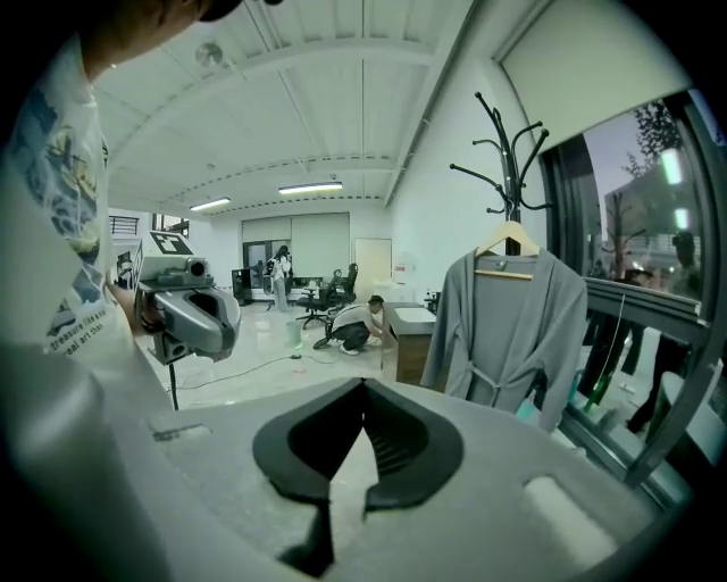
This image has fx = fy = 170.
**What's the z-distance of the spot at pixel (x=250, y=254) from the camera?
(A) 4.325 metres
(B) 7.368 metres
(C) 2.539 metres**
A

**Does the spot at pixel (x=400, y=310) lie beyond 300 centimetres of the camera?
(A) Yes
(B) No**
B

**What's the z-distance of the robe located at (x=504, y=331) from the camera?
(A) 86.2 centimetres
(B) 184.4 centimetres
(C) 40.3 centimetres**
C

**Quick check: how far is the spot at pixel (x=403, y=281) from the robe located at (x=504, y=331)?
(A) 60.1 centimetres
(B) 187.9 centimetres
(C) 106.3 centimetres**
B

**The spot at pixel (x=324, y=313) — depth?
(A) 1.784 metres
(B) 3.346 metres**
B

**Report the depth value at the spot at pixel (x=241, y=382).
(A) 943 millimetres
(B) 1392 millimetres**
B

